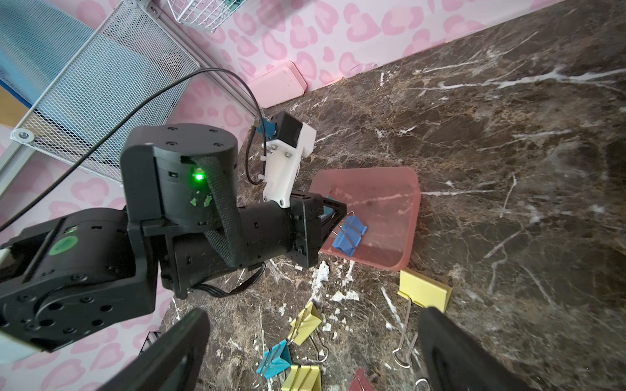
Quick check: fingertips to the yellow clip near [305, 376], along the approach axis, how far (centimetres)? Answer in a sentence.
In the gripper's forward direction, the gap from the tips to the yellow clip near [305, 376] measures 9.9cm.
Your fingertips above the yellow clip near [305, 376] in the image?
Yes.
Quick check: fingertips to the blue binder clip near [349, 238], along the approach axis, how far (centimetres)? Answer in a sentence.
In the gripper's forward direction, the gap from the tips to the blue binder clip near [349, 238] measures 20.4cm.
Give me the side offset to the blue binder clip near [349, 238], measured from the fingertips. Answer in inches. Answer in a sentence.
The lateral move that lines the hand up with the blue binder clip near [349, 238] is 2.2in to the right.
